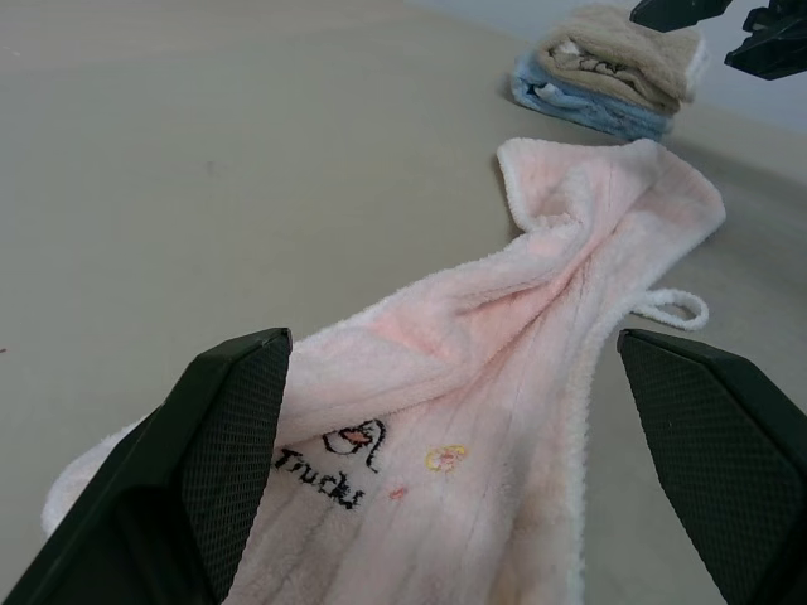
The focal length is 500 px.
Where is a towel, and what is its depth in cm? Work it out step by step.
Location: (598, 51)
Opposite edges: (552, 30), (698, 78)
Apparent size = √((698 - 552)² + (78 - 30)²) = 154 px
Physical size ≈ 12.8 cm
Depth = focal length × physical size / apparent size = 500 × 12.8 / 154 = 41.6 cm
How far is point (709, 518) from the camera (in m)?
0.07
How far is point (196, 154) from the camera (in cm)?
30.2
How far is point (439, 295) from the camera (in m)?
0.21
